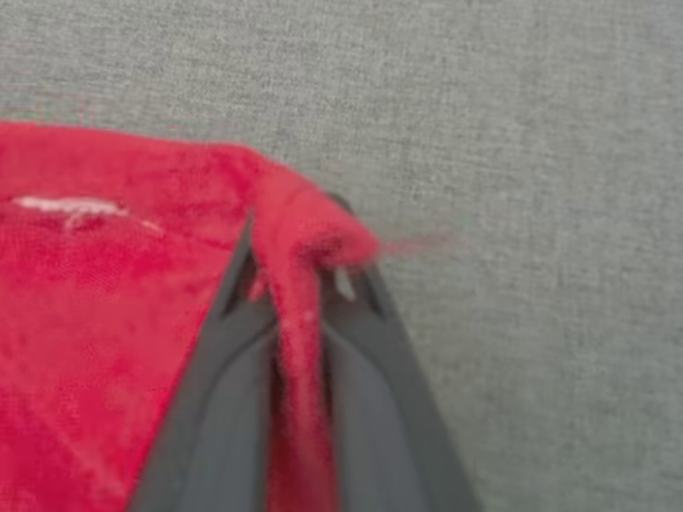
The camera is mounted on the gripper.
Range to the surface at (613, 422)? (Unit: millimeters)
Approximately 153 millimeters.
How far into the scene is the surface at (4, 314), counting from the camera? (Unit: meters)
Approximately 0.155 meters.
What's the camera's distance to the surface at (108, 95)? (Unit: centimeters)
Approximately 17.7 centimeters.
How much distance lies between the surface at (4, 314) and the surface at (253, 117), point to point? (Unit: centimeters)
Approximately 7.8 centimeters.
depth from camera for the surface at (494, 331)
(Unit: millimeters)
Approximately 158 millimeters.
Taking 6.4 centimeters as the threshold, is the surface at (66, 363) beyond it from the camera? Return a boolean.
True
